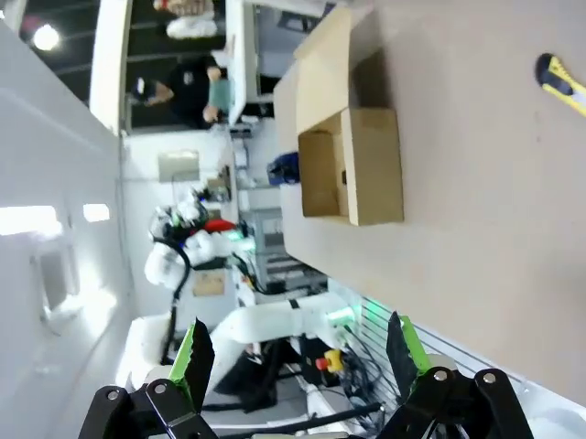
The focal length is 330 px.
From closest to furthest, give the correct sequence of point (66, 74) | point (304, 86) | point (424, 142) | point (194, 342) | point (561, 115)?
point (194, 342) < point (561, 115) < point (424, 142) < point (304, 86) < point (66, 74)

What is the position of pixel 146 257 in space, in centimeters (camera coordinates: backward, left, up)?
(-609.7, 285.7, -57.2)

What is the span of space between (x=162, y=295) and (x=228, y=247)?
14.677 feet

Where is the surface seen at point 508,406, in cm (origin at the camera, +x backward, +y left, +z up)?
(-7.3, -6.3, -5.2)

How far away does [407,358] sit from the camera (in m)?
0.11

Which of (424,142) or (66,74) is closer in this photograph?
(424,142)

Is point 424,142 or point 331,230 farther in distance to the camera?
point 331,230

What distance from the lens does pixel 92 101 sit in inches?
208.87

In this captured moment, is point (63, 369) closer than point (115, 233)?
Yes

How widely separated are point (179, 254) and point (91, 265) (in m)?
3.48

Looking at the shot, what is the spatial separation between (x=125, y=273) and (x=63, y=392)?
11.739 feet

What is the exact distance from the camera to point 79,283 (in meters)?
3.15

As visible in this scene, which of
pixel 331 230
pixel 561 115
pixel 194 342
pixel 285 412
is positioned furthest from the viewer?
pixel 285 412

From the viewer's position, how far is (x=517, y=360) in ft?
0.99

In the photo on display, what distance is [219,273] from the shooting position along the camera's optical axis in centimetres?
331.5

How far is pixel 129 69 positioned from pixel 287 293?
5.71 m

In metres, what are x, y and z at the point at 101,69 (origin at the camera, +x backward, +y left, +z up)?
(-5.268, 3.770, 3.138)

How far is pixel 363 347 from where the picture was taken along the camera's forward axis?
0.95 m

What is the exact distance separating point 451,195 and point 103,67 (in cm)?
700.5

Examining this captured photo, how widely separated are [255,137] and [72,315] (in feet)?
12.96

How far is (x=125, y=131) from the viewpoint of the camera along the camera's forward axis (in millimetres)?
5744

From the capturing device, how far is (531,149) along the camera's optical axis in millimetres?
272

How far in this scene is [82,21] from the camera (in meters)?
4.90
